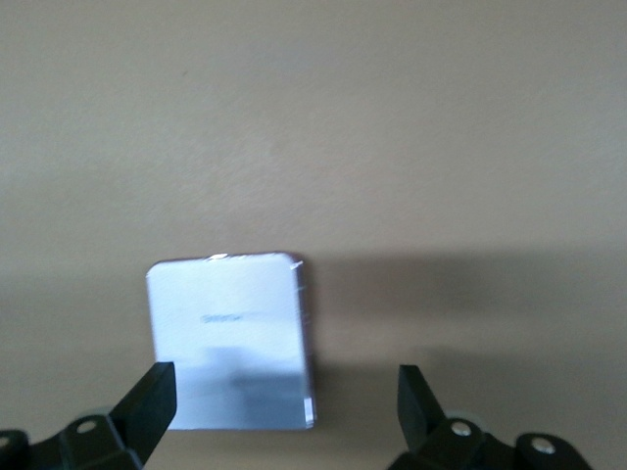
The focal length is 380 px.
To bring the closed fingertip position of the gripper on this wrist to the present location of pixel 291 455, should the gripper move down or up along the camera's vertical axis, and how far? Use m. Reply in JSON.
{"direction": "down", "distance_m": 0.055}

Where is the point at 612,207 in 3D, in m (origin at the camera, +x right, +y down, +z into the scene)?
(0.140, -0.014, 0.177)

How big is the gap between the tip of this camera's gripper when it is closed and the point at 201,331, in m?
0.049

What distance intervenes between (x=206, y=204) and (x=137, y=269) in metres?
0.051

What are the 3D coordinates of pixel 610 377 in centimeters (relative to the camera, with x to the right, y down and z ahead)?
(14.1, 6.8, 18.0)

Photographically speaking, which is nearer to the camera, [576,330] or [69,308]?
[576,330]

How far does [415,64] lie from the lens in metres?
0.183

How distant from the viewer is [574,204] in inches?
7.04

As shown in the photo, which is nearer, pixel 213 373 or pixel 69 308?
pixel 213 373

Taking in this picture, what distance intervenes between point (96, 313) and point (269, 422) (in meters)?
0.110

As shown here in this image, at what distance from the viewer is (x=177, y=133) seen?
195 millimetres

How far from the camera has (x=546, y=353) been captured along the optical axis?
0.183 m

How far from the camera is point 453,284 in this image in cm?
18.5

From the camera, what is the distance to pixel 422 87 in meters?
0.183

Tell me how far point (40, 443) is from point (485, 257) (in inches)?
7.26

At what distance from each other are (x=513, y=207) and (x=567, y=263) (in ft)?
0.123

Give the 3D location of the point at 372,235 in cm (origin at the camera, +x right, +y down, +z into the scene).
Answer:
(2.8, -0.1, 18.8)

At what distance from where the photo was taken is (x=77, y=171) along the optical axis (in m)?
0.201

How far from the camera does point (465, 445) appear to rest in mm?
98

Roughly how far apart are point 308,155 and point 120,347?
0.143 meters

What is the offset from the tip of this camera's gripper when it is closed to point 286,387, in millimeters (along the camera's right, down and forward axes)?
(-3, 11, 14)

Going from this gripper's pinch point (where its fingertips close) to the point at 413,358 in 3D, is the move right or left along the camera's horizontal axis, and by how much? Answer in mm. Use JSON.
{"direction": "right", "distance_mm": 60}

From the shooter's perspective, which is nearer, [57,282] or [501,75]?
[501,75]

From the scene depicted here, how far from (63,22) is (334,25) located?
14.3 cm

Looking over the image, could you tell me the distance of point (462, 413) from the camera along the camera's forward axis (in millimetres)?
186
